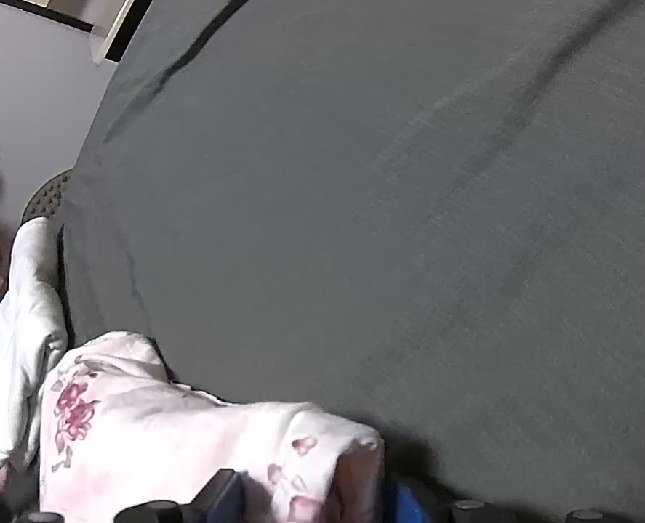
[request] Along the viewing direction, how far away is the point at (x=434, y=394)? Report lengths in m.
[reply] 0.137
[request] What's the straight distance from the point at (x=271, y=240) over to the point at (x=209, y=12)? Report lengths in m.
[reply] 0.220
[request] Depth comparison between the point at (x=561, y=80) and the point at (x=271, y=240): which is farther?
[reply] point at (x=271, y=240)
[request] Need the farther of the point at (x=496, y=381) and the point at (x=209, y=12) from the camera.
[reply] point at (x=209, y=12)
